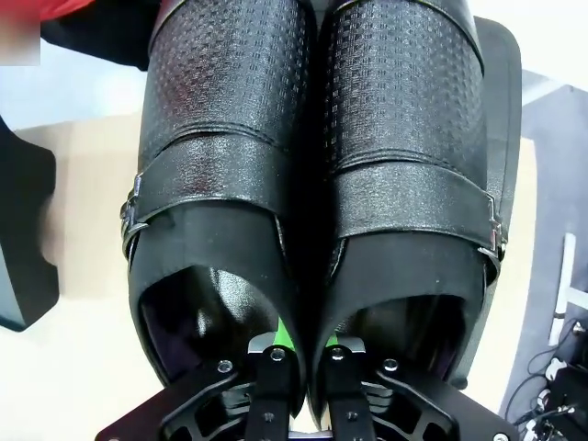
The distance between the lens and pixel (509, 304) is 27 cm.
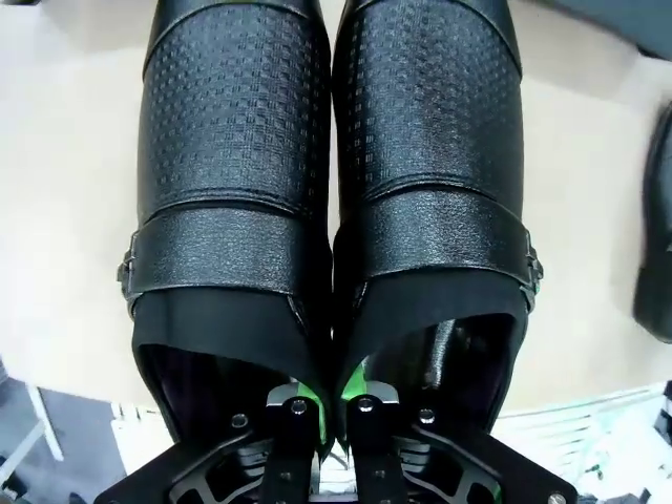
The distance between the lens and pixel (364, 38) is 11 cm.
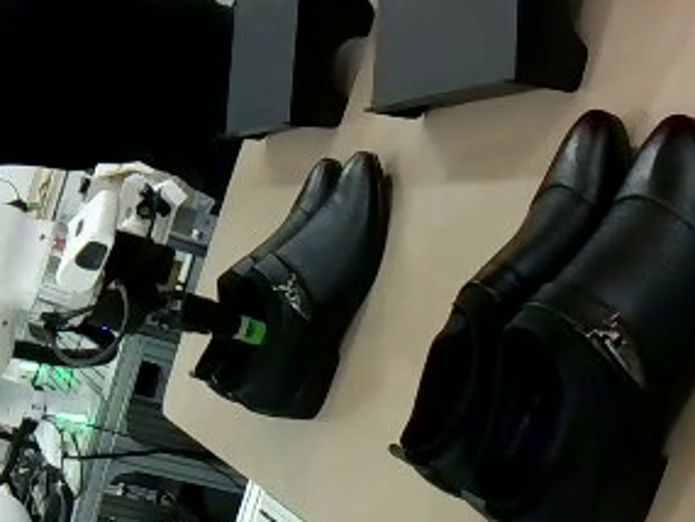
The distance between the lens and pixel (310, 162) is 105 cm.
